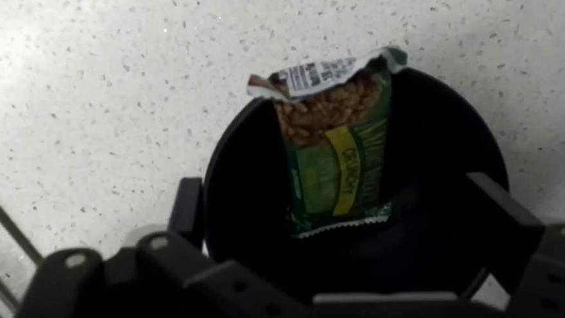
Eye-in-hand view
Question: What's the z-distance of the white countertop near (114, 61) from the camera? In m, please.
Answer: 0.23 meters.

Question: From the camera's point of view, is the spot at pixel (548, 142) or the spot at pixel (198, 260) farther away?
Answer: The spot at pixel (548, 142).

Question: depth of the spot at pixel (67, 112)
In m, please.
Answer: 0.24 meters.

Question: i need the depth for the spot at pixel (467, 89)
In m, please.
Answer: 0.24 meters.

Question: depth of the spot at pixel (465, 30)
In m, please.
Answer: 0.24 meters.

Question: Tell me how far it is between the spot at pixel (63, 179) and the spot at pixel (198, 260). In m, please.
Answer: 0.18 meters.

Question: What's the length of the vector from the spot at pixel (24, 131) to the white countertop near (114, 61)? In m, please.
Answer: 0.06 meters.

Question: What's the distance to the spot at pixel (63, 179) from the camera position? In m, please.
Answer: 0.25 meters.

